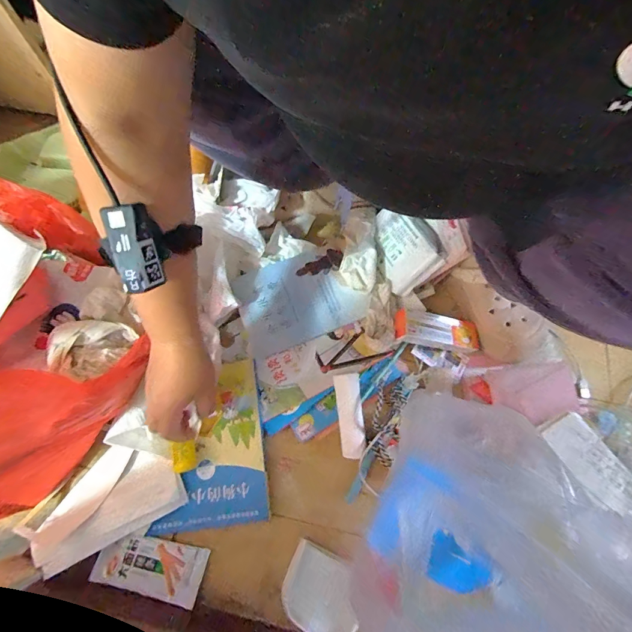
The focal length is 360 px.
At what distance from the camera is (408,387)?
55.0 cm

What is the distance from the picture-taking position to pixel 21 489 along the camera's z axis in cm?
44.0

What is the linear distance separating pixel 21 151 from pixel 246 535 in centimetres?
79.9

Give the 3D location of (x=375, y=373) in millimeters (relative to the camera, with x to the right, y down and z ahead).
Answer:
(93, 89, 560)

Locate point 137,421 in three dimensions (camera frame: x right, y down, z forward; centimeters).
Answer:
(-24.4, 14.4, 49.1)

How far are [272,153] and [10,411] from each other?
408 millimetres

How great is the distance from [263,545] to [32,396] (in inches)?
13.57

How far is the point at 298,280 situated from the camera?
584mm

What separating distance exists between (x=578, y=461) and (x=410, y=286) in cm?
31.6

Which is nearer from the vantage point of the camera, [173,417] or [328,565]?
[173,417]

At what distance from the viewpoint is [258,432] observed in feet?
1.684

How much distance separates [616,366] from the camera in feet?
1.916

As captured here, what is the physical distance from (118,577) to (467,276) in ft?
2.075

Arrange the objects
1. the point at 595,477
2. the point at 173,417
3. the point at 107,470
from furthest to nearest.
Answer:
the point at 107,470 > the point at 595,477 > the point at 173,417

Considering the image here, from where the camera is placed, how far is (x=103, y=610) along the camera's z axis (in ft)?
1.429

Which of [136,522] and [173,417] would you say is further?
[136,522]

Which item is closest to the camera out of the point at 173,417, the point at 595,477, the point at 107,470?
the point at 173,417

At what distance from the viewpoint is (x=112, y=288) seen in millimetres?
431

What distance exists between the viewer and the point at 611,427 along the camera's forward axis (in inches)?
20.94

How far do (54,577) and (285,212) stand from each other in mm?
590

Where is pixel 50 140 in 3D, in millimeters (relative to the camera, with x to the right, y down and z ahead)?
(-505, -335, 684)

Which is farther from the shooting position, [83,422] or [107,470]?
[107,470]

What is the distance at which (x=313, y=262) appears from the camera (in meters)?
0.596
